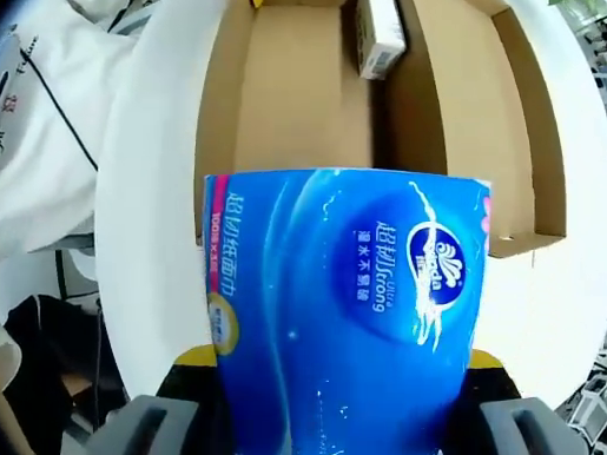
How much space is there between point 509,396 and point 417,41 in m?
0.23

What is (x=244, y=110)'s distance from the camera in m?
0.22

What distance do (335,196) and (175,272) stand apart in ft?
0.71

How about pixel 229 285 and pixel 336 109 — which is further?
pixel 336 109

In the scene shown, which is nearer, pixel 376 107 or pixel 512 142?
pixel 512 142

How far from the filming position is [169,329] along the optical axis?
22.2 centimetres

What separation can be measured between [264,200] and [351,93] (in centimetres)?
21.1

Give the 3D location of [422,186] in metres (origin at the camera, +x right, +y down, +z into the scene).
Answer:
(0.031, -0.011, 0.058)

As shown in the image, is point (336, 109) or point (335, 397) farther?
point (336, 109)

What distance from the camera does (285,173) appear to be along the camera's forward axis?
65mm

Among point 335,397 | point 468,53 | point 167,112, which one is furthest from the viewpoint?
point 167,112

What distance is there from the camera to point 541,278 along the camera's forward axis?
241 millimetres

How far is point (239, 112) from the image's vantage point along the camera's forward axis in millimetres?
216

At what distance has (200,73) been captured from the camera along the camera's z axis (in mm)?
219

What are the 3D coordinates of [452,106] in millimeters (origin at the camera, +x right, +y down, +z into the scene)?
(102, -87, 138)

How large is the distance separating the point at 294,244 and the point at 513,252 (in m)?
0.14

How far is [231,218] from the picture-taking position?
0.07m

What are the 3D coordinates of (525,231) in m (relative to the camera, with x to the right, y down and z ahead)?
(0.209, 0.002, 0.166)

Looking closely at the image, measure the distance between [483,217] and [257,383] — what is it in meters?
0.08

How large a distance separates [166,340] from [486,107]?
0.38m

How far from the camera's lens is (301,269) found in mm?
61

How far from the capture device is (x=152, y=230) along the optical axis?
0.22m

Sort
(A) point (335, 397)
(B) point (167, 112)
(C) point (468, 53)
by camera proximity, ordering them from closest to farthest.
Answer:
(A) point (335, 397)
(C) point (468, 53)
(B) point (167, 112)
